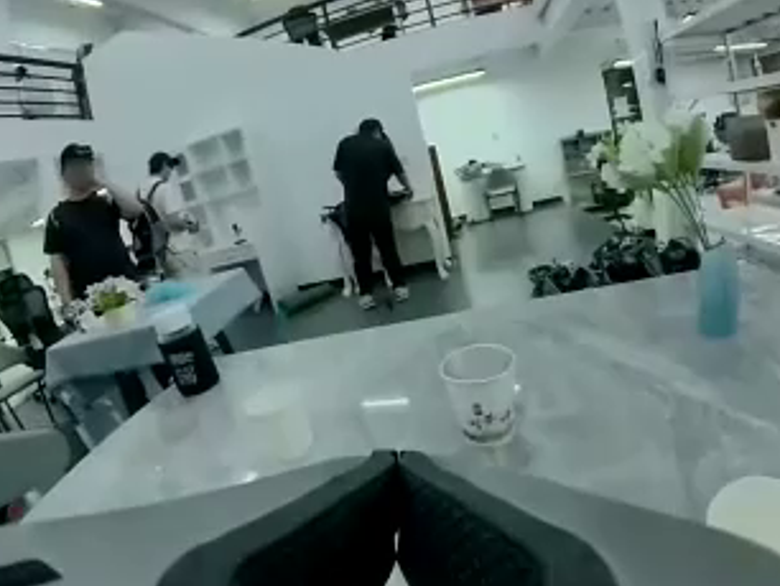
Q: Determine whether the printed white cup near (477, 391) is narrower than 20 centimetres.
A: yes
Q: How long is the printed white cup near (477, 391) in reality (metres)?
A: 0.096
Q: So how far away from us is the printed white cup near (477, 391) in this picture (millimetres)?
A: 345
